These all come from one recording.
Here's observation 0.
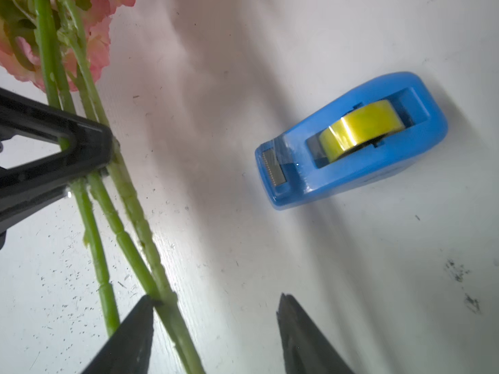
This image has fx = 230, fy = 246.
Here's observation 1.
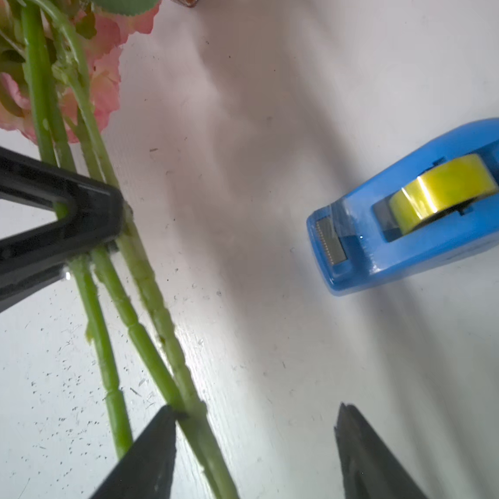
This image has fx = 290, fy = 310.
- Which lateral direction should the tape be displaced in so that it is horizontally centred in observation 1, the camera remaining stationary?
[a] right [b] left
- b
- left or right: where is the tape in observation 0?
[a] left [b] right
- b
